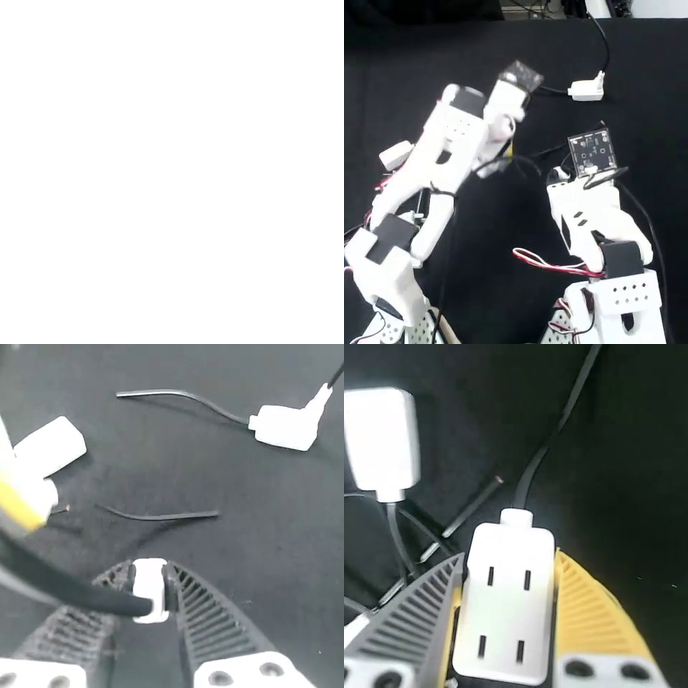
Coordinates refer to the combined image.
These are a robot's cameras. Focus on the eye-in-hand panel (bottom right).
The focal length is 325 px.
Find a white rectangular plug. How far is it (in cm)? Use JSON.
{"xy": [380, 438], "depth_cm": 15.2}
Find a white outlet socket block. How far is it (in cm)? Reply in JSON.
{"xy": [503, 616], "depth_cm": 11.4}
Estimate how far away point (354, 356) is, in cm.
16.2
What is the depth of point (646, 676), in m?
0.072
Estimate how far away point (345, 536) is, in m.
0.189
